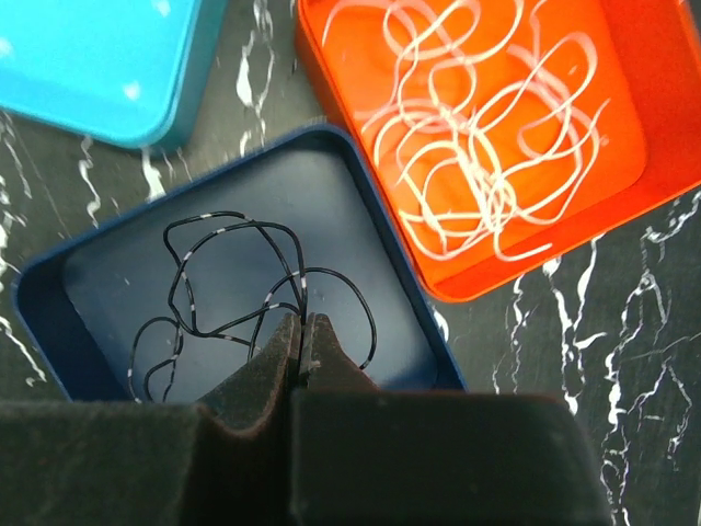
1. Which is further into the scene, the surface at [78, 169] or the surface at [597, 262]?
the surface at [597, 262]
2. Which is further into the scene, the surface at [148, 147] or the surface at [691, 266]?
the surface at [691, 266]
3. Which is further into the scene, the surface at [321, 186] or the surface at [297, 368]?
the surface at [321, 186]
4. For this image, determine the depth of the surface at [596, 418]. I need it in centimeters.
34.1 centimeters
5. need distance the surface at [597, 262] to the surface at [78, 169]
I need it in centimeters.
33.3 centimeters
